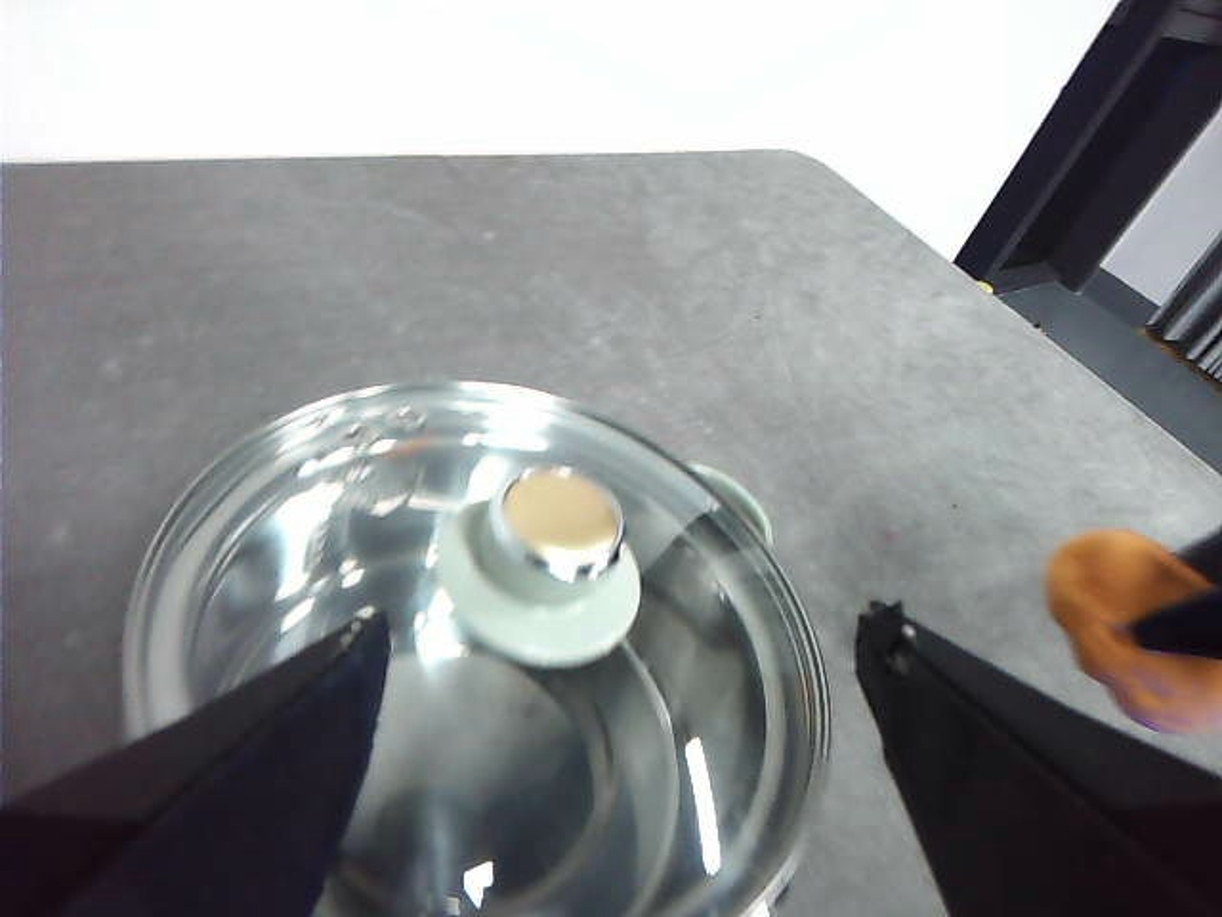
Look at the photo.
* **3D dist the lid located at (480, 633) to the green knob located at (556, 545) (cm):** 3.7
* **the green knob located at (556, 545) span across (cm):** 5.7
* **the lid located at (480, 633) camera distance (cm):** 26.7
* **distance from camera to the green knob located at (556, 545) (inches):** 10.3
